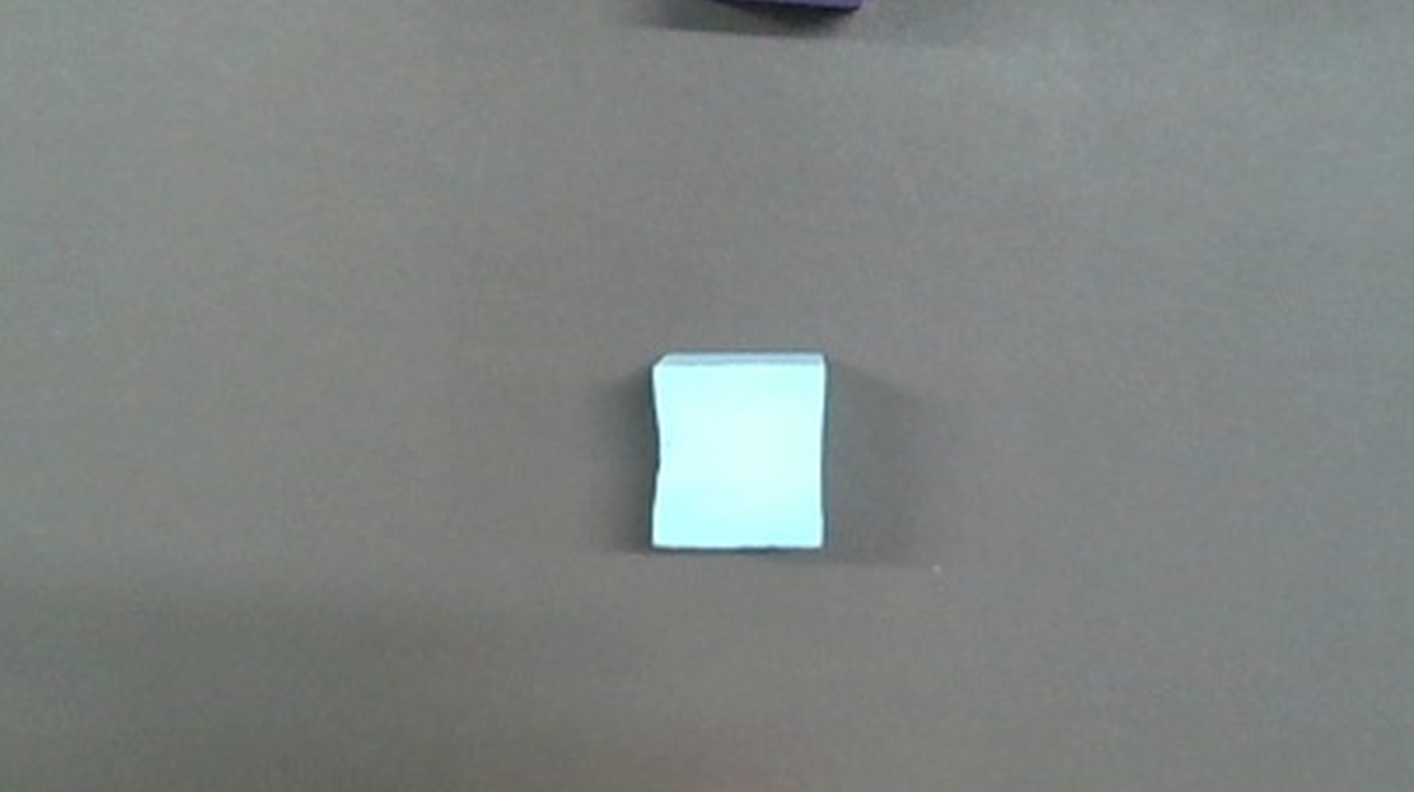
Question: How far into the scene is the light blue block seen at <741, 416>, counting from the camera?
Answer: approx. 492 millimeters

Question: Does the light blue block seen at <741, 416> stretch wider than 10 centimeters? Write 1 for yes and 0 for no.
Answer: 0

